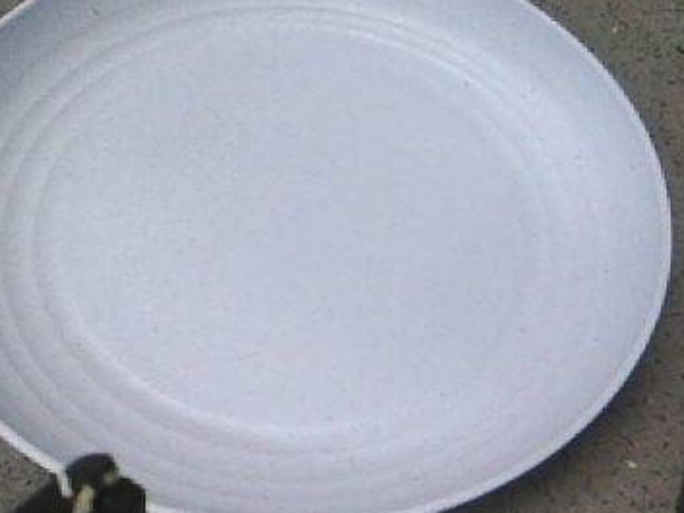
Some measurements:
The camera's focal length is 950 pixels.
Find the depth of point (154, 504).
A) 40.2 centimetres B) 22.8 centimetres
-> B
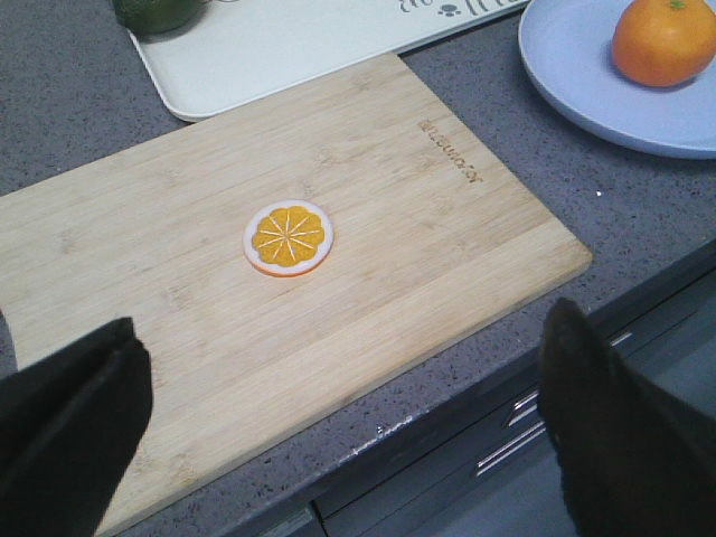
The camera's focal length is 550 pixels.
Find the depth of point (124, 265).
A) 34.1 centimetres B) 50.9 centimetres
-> A
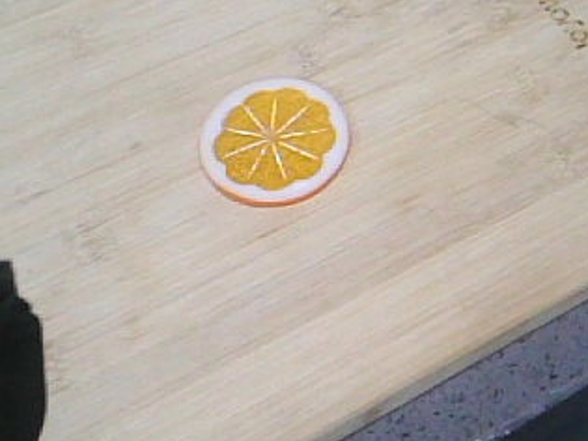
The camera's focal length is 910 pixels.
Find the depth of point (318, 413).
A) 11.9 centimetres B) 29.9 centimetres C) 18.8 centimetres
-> B
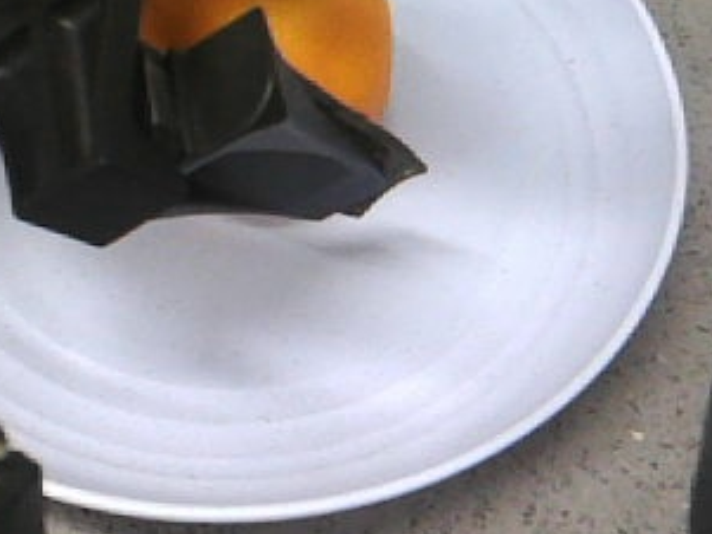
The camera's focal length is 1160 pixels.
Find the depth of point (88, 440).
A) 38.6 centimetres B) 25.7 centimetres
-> B
